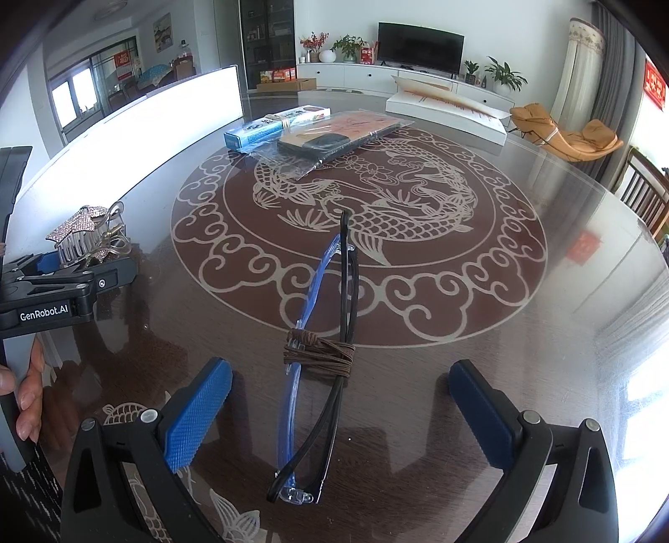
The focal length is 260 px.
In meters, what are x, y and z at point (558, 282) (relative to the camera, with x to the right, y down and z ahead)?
(0.171, -0.003, 0.146)

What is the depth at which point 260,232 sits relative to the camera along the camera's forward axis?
0.559ft

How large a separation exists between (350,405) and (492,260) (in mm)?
135

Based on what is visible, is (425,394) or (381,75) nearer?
(425,394)

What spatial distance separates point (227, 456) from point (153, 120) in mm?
366

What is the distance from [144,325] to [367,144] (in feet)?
0.900

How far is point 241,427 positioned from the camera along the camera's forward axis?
0.098 metres

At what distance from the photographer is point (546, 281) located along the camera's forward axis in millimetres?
147

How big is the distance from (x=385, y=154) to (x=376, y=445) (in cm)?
25.8

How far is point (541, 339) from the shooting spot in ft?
0.396

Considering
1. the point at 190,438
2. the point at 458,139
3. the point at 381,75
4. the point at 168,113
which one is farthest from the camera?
the point at 381,75

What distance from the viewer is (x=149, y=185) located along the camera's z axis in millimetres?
231

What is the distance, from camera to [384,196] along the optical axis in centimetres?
19.5

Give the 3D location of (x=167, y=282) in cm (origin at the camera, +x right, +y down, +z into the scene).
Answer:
(-11.5, -0.3, 14.5)

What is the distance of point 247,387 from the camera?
4.31 inches

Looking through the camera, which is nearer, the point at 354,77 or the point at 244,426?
the point at 244,426

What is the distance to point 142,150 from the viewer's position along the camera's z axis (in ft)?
0.724
